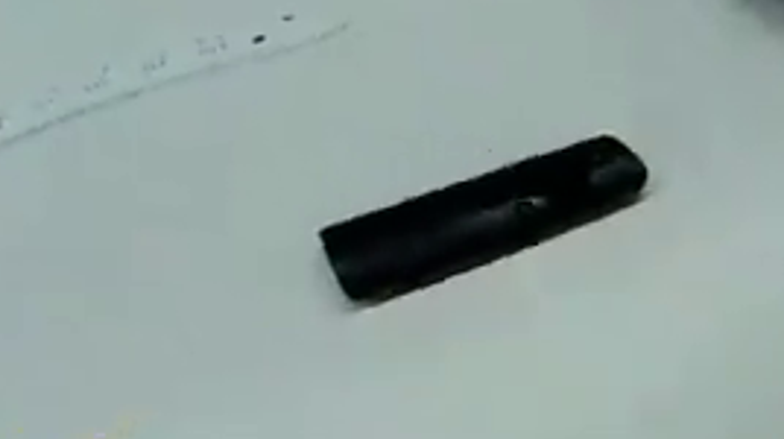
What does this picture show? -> A blurry view of a black, elongated object with rounded corners lying at an angle on a pale surface, with a faint line and some small dark marks in the upper left.
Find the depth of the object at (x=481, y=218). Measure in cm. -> 26.4
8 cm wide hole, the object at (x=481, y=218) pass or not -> yes
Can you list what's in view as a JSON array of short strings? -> ["black elongated object", "pale surface", "thin grey line with small dark marks", "dark blurry patch in the top right corner"]
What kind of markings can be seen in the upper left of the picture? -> There is a thin, slanting grey line with a row of small, blurry dark marks just above it.
